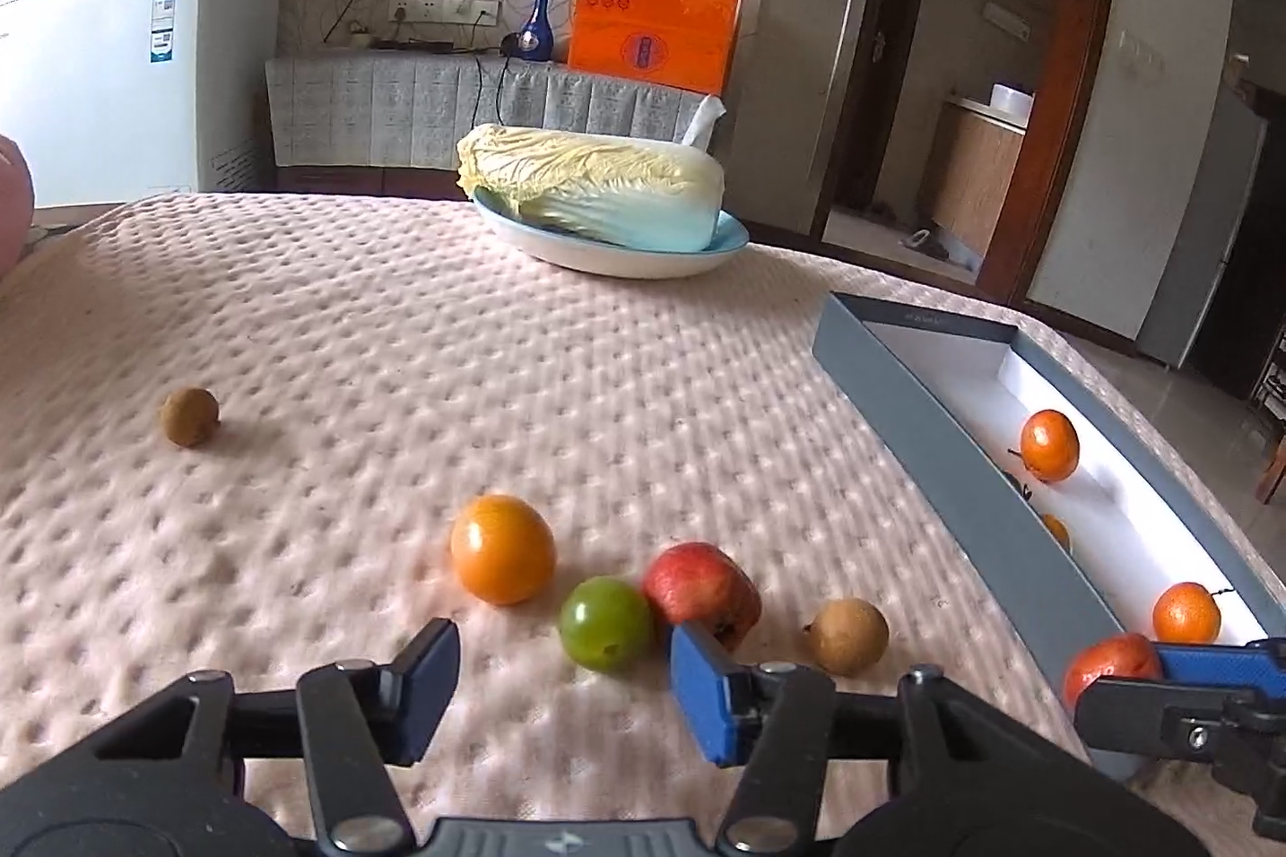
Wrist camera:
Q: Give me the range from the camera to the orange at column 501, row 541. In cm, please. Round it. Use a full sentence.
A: From the viewpoint of this photo, the orange at column 501, row 541 is 19 cm away.
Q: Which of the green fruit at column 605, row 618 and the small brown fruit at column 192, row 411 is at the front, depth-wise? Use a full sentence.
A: Of the small brown fruit at column 192, row 411 and the green fruit at column 605, row 618, the one nearer the lens is the green fruit.
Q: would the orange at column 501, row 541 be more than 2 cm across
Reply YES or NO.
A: YES
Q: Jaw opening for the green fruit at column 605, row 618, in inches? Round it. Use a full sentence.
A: For the green fruit at column 605, row 618, the width is 1 in.
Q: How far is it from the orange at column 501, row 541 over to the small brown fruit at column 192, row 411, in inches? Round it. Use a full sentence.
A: The vector from the orange at column 501, row 541 to the small brown fruit at column 192, row 411 has a length of 6 in.
